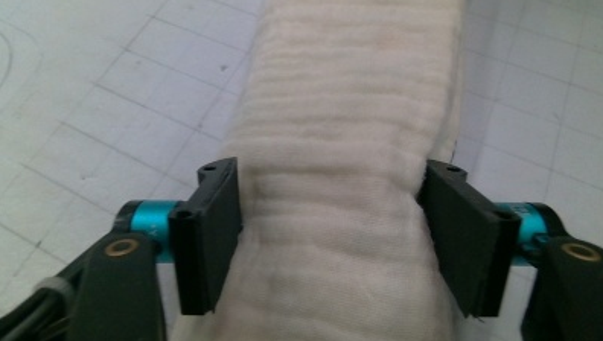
### how much farther is the point at [224, 29] compared to the point at [317, 293]
70mm

### what depth is the point at [347, 29] at
97mm

### Tell me how far into the scene the point at [89, 262] sits, measured from the camera.
60mm

### For this image, determine the depth of the point at [416, 245].
76mm

### Is the point at [66, 137] farther from the camera than the point at [555, 239]? Return a boolean.
true

